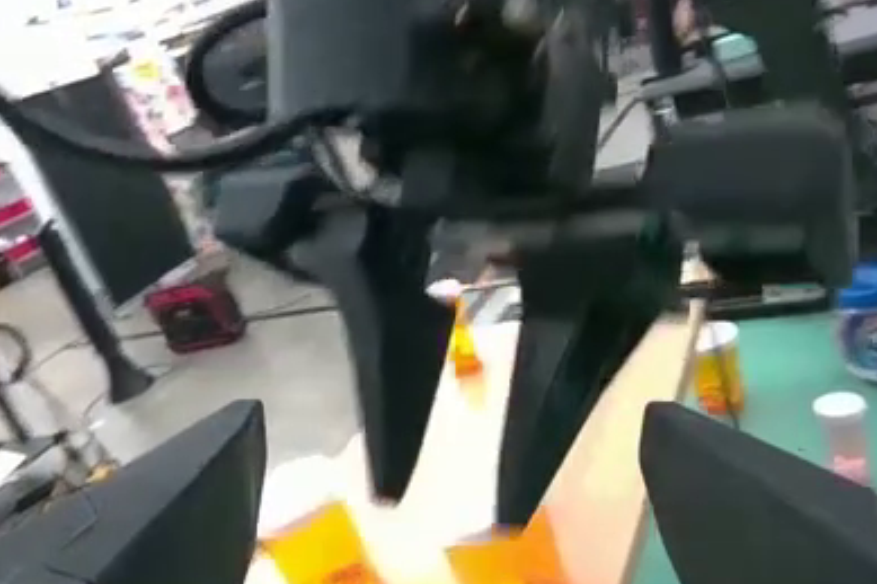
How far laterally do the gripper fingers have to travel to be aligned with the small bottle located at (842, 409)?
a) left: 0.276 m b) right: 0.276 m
b

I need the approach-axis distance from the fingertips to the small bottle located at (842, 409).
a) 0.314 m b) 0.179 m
a

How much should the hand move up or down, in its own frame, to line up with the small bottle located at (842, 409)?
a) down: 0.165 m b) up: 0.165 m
a

